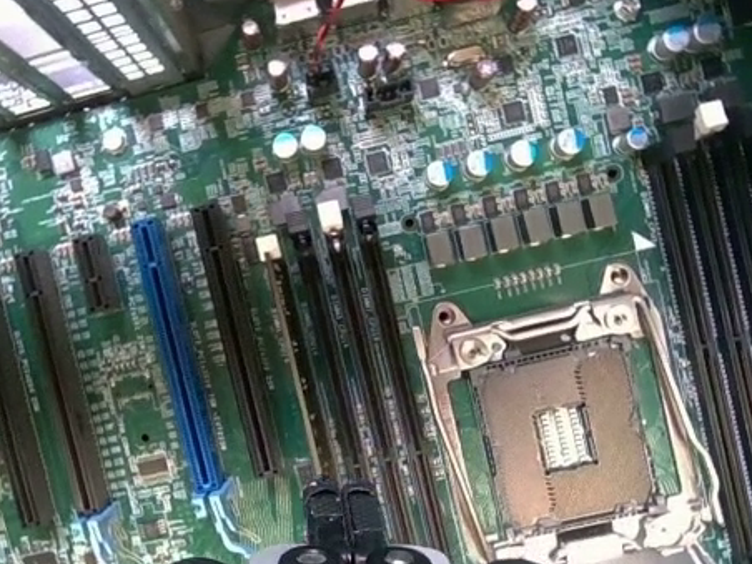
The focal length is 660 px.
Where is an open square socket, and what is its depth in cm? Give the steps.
Location: (564, 431)
Edges: (446, 462), (684, 406)
Apparent span = √((684 − 446)² + (462 − 406)²) = 244 px
Actual span ≈ 7.9 cm
Depth = focal length × actual span ÷ apparent span = 660 × 7.9 ÷ 244 = 21.4 cm
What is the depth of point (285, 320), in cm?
21.4
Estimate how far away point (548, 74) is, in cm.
20.8
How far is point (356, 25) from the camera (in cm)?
21.1
